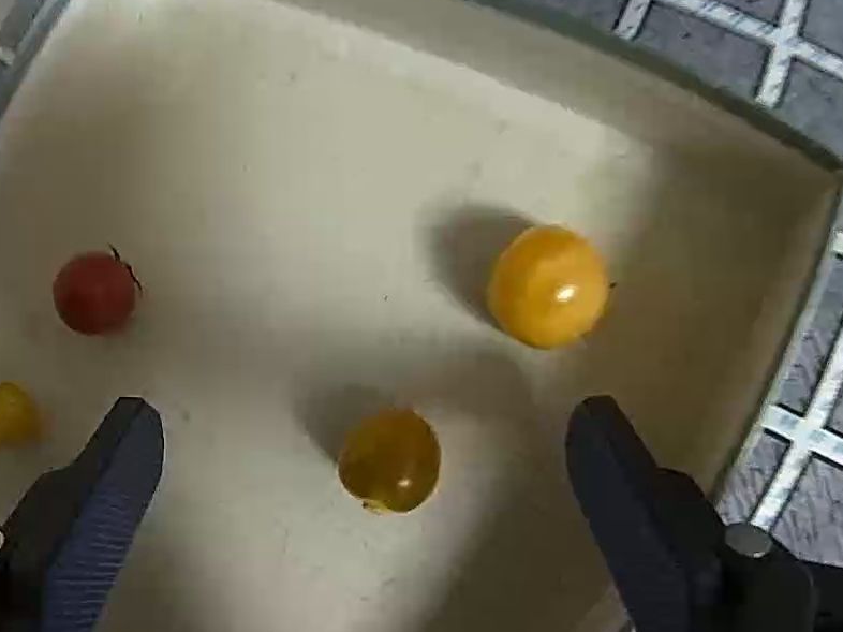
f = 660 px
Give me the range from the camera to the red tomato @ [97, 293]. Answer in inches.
Approximately 6.4in.
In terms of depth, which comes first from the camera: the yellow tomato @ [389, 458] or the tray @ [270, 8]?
The yellow tomato.
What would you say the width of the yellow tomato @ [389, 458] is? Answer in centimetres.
Approximately 2.2cm.
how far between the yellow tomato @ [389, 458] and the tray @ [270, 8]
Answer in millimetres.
Approximately 131mm.
